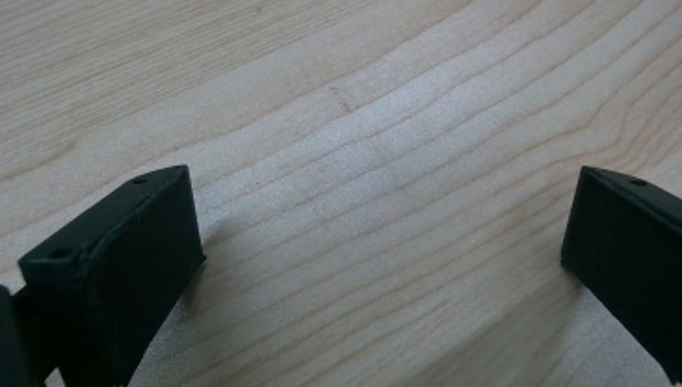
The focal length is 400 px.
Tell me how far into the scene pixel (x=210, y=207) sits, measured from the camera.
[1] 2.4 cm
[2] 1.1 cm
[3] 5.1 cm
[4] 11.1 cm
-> [4] 11.1 cm
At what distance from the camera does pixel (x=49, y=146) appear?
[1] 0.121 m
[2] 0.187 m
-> [1] 0.121 m
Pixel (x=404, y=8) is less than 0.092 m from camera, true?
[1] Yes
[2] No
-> [2] No
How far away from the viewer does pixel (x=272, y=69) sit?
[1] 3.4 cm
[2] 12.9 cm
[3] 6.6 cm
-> [2] 12.9 cm
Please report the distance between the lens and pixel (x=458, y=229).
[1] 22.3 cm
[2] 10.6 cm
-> [2] 10.6 cm
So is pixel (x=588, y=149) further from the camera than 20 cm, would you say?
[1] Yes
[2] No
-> [2] No
